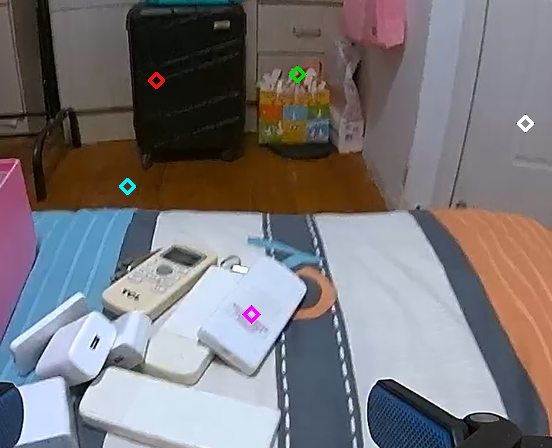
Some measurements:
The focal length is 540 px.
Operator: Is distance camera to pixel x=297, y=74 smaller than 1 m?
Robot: No
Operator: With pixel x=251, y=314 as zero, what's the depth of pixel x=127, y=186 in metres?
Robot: Roughly 1.16 m
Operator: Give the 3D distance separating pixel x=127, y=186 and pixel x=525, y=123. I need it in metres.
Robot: Roughly 1.18 m
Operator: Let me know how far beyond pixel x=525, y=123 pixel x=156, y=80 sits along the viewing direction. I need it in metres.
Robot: Roughly 0.25 m
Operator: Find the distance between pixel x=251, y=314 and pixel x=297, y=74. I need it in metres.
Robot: Roughly 1.50 m
